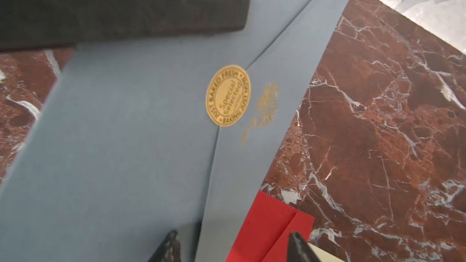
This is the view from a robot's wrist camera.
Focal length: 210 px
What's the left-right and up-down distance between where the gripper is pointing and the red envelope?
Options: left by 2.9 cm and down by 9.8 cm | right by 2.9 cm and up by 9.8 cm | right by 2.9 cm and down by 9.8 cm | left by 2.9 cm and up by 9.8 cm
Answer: right by 2.9 cm and down by 9.8 cm
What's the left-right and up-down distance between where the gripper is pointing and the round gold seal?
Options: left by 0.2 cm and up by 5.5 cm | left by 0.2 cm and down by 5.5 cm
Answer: left by 0.2 cm and up by 5.5 cm
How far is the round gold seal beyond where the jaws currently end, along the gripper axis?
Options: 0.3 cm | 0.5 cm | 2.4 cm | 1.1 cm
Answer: 2.4 cm
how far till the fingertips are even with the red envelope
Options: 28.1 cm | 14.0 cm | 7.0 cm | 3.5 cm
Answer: 7.0 cm
